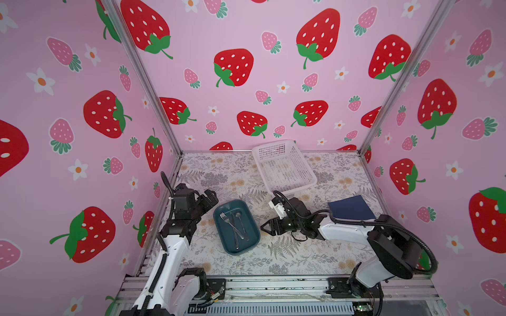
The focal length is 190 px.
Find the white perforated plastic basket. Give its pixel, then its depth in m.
(283, 170), 1.138 m
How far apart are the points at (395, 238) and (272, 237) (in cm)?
50.9
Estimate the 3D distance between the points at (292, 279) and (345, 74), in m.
0.950
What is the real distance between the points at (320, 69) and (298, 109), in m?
0.222
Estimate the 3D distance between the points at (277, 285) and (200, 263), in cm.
33.3
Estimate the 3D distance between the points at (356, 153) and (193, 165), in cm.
104.5
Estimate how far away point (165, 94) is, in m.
0.982
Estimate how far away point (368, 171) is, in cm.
120.6
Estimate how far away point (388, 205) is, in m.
1.047
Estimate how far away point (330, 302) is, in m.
0.725
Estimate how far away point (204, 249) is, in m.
0.859
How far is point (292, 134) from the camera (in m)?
1.194
